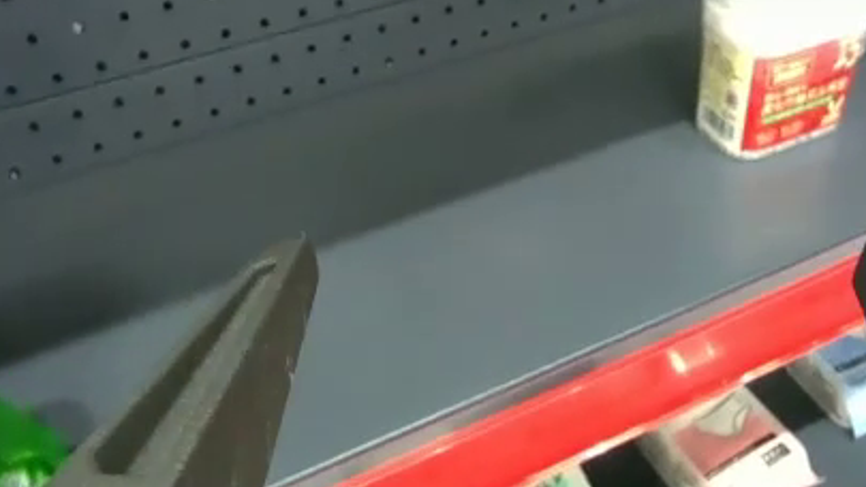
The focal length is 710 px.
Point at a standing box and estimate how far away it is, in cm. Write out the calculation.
Position in the image: (787, 56)
Edge pixels: (701, 53), (857, 61)
Apparent span = sqrt((857 - 701)^2 + (61 - 53)^2) = 156 px
Actual span ≈ 8.0 cm
Distance = focal length * actual span / apparent span = 710 * 8.0 / 156 = 36.4 cm
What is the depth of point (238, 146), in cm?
45.9
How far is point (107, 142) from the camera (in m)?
0.448
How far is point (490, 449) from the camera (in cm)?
31.4
